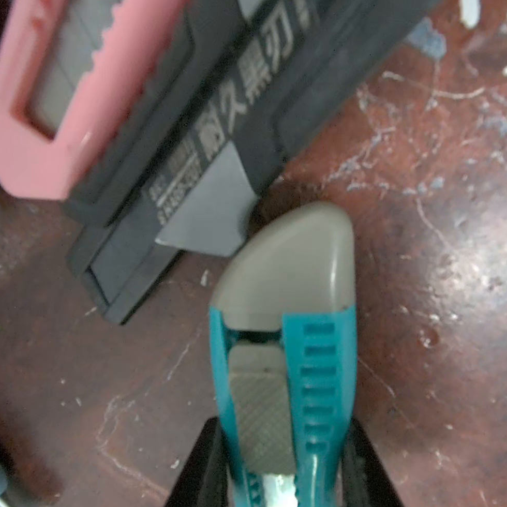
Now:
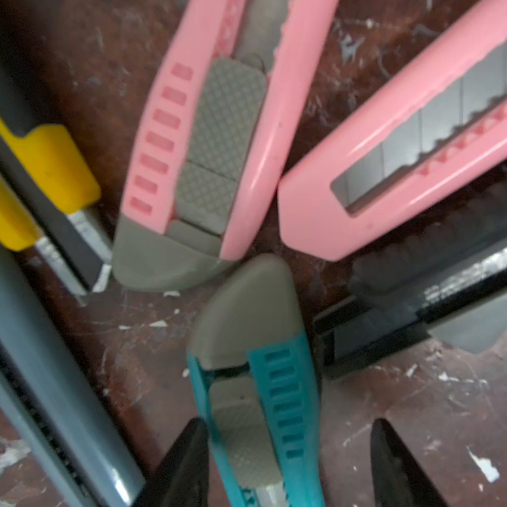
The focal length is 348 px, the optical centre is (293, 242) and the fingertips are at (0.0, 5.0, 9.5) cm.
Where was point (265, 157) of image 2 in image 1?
out of view
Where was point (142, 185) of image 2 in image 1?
out of view
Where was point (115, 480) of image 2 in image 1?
out of view
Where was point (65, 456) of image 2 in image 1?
out of view
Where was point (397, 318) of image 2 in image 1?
[143, 232]
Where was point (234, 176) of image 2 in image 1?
out of view
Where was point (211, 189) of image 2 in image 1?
out of view
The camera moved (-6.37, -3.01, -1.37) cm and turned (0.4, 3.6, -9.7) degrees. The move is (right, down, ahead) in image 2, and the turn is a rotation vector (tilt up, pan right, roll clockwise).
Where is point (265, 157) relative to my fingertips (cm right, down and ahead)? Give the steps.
Match in image 1: out of view, so can't triangulate
Depth by eye ≈ 7.7 cm
Right of the camera = (x − centre x) × depth ÷ focal length = (265 − 293) × 7.7 ÷ 348 = -0.6 cm
Down from the camera = (y − centre y) × depth ÷ focal length = (157 − 242) × 7.7 ÷ 348 = -1.9 cm
From the fingertips = (right, down, depth) − fingertips = (-0.6, -1.9, 7.7) − (0.0, 5.0, 9.5) = (-0.6, -6.9, -1.8) cm
Between the fingers? no
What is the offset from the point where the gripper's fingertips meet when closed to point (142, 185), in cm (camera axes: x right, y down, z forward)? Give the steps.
Match in image 1: out of view, so can't triangulate
Depth by eye ≈ 8.4 cm
Right of the camera = (x − centre x) × depth ÷ focal length = (142 − 293) × 8.4 ÷ 348 = -3.6 cm
Down from the camera = (y − centre y) × depth ÷ focal length = (185 − 242) × 8.4 ÷ 348 = -1.4 cm
From the fingertips = (right, down, depth) − fingertips = (-3.6, -1.4, 8.4) − (0.0, 5.0, 9.5) = (-3.6, -6.4, -1.1) cm
Between the fingers? no
